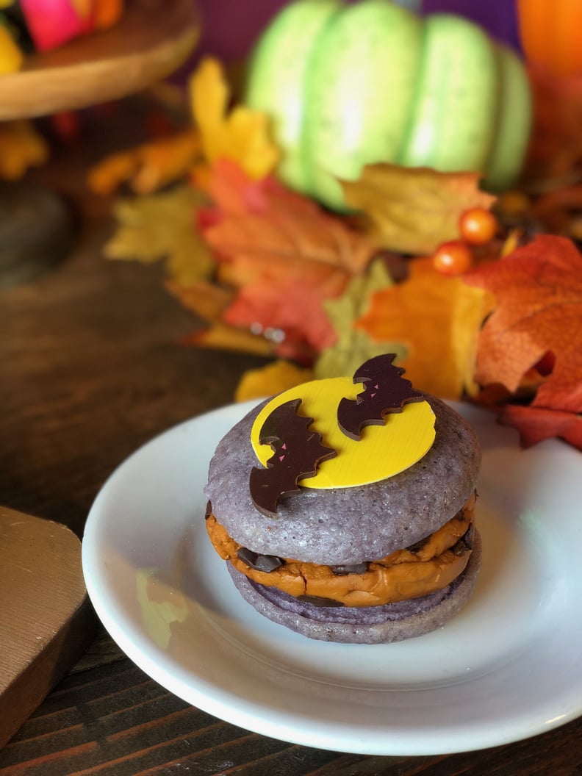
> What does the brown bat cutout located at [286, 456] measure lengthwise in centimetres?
It's about 3.4 centimeters long.
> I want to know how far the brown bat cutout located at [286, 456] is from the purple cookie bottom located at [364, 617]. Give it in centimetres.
I get 5.4 centimeters.
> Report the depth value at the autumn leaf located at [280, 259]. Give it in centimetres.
It's about 51.7 centimeters away.
